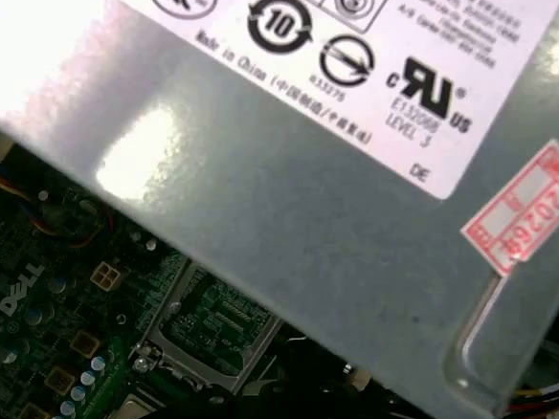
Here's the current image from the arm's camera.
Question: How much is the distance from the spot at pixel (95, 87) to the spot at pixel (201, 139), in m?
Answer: 0.012

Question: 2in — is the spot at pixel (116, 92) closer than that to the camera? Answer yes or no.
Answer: Yes

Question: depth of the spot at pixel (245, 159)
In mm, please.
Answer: 39

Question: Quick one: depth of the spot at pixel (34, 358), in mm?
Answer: 169

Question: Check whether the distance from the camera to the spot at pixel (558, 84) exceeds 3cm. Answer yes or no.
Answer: Yes

